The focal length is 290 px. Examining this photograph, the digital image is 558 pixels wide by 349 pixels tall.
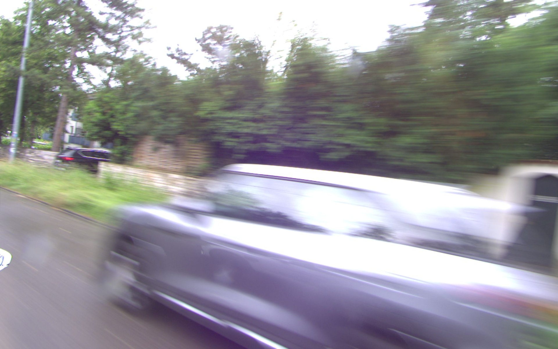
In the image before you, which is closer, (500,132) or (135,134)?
(500,132)

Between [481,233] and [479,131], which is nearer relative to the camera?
[481,233]

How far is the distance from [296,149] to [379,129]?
10.4 ft

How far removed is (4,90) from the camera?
2000 centimetres

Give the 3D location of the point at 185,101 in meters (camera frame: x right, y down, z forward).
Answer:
(-3.09, -2.55, 9.39)

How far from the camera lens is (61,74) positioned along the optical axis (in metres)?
19.6

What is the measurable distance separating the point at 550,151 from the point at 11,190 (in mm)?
19819

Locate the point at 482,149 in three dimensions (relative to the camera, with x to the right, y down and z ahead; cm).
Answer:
(463, -73, 659)

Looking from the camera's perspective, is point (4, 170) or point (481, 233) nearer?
point (481, 233)

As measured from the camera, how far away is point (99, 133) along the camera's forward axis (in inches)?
565

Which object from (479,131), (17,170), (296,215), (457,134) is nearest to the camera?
(296,215)

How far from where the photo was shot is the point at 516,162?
698cm

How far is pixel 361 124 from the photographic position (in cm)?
726

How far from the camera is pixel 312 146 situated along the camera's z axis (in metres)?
7.81

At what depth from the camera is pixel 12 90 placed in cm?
2027

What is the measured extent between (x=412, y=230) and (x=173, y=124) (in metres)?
12.5

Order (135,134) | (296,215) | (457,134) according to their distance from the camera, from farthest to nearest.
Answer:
1. (135,134)
2. (457,134)
3. (296,215)

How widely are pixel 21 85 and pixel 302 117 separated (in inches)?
892

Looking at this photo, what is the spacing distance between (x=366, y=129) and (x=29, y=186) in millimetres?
11383

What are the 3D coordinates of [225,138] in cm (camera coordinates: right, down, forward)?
(-186, -145, 980)

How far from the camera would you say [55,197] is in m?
8.21

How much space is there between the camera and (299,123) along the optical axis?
7.92 metres

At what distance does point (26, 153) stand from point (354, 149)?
2327cm
